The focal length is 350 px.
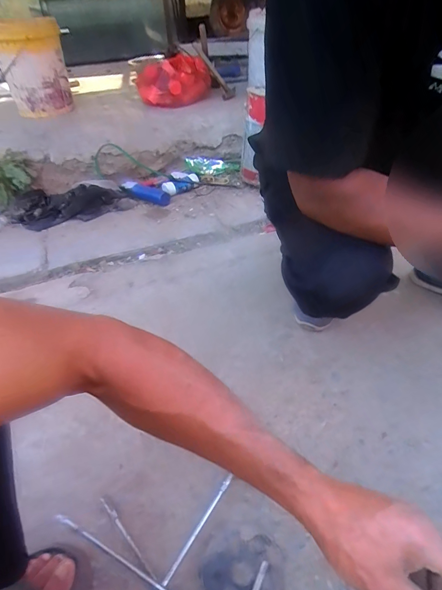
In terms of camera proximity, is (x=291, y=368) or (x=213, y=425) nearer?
(x=213, y=425)

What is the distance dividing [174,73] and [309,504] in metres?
1.777

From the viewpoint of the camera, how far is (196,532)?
51.2 centimetres

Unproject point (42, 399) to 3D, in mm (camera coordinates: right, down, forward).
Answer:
(-133, 78, 259)

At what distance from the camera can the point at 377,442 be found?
605 mm

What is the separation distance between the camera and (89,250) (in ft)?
4.136

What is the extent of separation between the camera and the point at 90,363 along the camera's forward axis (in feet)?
0.917

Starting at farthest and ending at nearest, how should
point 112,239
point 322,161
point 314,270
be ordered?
1. point 112,239
2. point 322,161
3. point 314,270

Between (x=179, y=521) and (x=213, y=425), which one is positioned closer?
(x=213, y=425)

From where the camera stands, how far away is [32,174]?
4.712 ft

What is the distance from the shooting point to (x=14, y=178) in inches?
55.37

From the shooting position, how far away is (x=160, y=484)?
1.914ft

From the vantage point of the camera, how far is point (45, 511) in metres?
0.556

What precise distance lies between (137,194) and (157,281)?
23.47 inches

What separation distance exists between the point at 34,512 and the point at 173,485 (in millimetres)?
222

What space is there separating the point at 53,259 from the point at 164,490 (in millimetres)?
957

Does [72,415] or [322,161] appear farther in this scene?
[72,415]

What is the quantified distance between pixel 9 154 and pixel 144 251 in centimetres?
76.2

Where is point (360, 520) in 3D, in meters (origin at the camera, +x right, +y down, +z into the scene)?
(0.109, 0.176, 0.270)

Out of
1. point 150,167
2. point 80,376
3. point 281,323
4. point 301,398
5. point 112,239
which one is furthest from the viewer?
point 150,167

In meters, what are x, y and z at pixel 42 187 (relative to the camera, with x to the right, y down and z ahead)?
(-0.750, -0.449, 1.454)

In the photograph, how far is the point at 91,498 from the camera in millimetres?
570

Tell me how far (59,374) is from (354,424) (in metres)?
0.553
